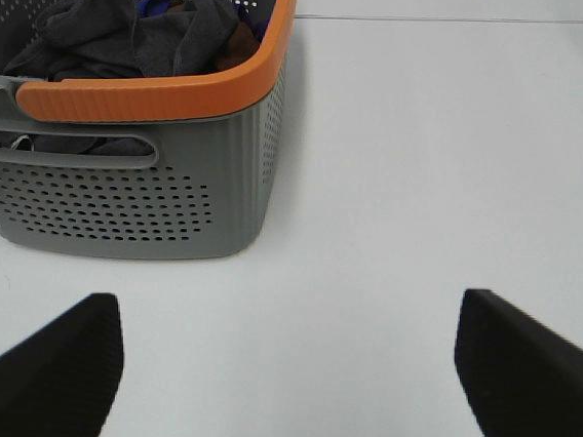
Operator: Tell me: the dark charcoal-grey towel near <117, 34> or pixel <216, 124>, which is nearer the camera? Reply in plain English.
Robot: For the dark charcoal-grey towel near <117, 34> versus pixel <216, 124>, closer to the camera is pixel <216, 124>.
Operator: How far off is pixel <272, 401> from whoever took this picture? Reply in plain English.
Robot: Pixel <272, 401> lies at roughly 0.361m from the camera.
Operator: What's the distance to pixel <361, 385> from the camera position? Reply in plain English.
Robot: From the lens, pixel <361, 385> is about 0.370m away.
